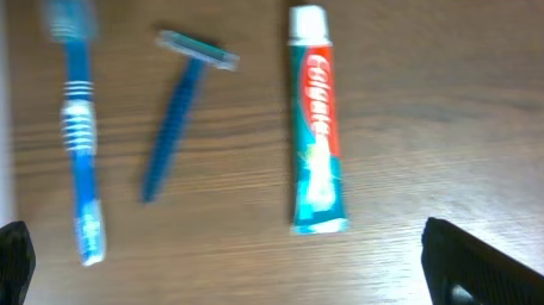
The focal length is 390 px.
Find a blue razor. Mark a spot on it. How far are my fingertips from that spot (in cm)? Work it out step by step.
Where the fingertips would meet: at (216, 244), depth ≈ 9.5 cm
Blue razor: at (205, 55), depth ≈ 25.5 cm
Ahead = object depth - fingertip depth = 25.5 - 9.5 = 16.0 cm
Right of the fingertips ≈ -0.7 cm
Down from the fingertips ≈ -6.6 cm
Total distance = √(ahead² + right² + down²) = √(16.0² + (-0.7)² + (-6.6)²) = 17.3 cm
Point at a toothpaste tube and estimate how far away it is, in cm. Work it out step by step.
Location: (320, 210)
Edge pixels: (316, 6), (320, 232)
Apparent size = √((320 - 316)² + (232 - 6)²) = 226 px
Real size ≈ 14.7 cm
Depth = focal length × real size / apparent size = 390 × 14.7 / 226 = 25.4 cm
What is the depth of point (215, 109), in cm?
26.2
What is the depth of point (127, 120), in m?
0.268
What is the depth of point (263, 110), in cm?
25.9
